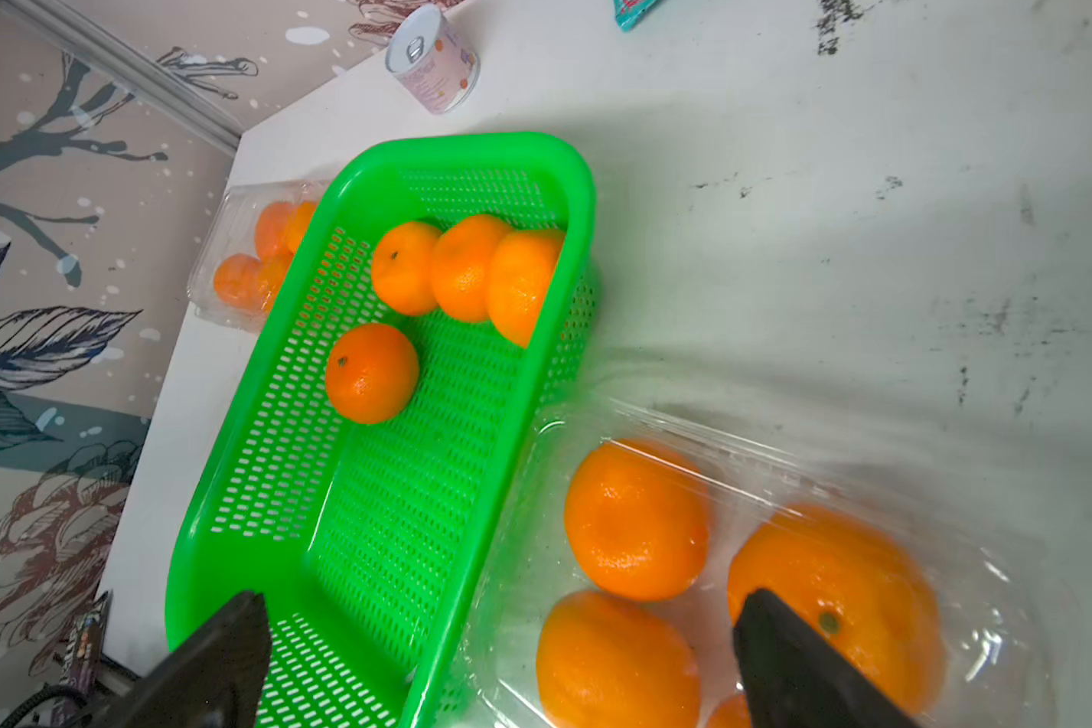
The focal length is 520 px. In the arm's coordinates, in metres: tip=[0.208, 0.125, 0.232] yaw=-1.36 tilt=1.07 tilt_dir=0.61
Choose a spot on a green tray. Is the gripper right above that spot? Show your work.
Green tray: pixel (340, 517)
Where the gripper would land: (762, 615)
Gap right in the image ≈ -0.317 m
Gap up in the image ≈ 0.067 m
Image right, in the arm's axes = (cos(yaw), sin(yaw)) = (cos(-1.36), sin(-1.36)) = (0.209, -0.978)
Image up, in the arm's axes = (-sin(yaw), cos(yaw)) = (0.978, 0.209)
Move = gap right * image right + gap up * image up = -0.317 * (0.209, -0.978) + 0.067 * (0.978, 0.209) = (-0.001, 0.324) m
Target = tip + move = (0.208, 0.125) + (-0.001, 0.324) = (0.207, 0.449) m
Distance to move = sqrt((-0.001)^2 + 0.324^2) = 0.324 m
Lined up (within 0.02 m)? 0.324 >= 0.02, so no
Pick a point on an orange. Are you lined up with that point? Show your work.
Orange: pixel (615, 661)
Where the gripper would land: (762, 615)
Gap right in the image ≈ -0.049 m
Gap up in the image ≈ -0.016 m
Image right, in the arm's axes = (cos(yaw), sin(yaw)) = (cos(-1.36), sin(-1.36)) = (0.209, -0.978)
Image up, in the arm's axes = (-sin(yaw), cos(yaw)) = (0.978, 0.209)
Move = gap right * image right + gap up * image up = -0.049 * (0.209, -0.978) + (-0.016) * (0.978, 0.209) = (-0.026, 0.045) m
Target = tip + move = (0.208, 0.125) + (-0.026, 0.045) = (0.182, 0.170) m
Distance to move = sqrt((-0.026)^2 + 0.045^2) = 0.052 m
Lined up (within 0.02 m)? 0.052 >= 0.02, so no
